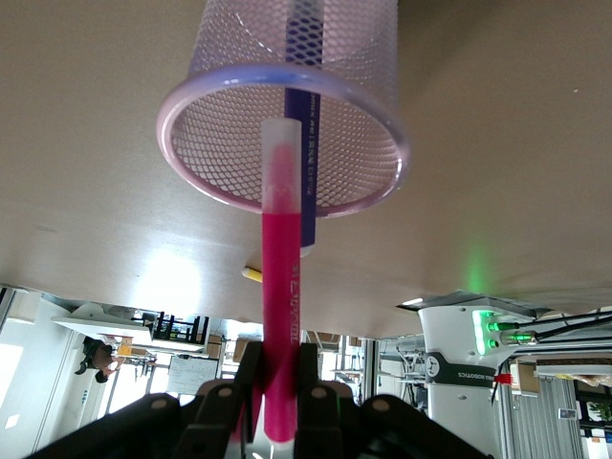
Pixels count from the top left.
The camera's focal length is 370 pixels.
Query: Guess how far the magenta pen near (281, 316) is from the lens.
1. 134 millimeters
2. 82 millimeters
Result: 1
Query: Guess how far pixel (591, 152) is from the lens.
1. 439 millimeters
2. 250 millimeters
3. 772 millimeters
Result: 2
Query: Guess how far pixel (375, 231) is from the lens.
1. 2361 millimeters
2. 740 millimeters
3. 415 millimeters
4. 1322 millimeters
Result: 3
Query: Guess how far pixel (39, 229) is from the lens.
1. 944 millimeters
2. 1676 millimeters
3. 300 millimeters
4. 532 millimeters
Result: 4
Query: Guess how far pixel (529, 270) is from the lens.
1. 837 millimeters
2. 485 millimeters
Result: 2
